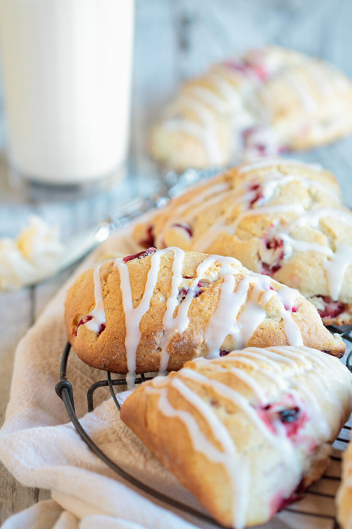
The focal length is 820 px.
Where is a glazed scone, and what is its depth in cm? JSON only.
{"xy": [183, 313], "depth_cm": 28.5}
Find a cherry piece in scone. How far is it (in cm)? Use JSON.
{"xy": [139, 255], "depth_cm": 30.6}
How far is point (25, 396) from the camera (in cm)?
30.5
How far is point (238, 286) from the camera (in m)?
0.290
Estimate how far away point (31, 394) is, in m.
0.306
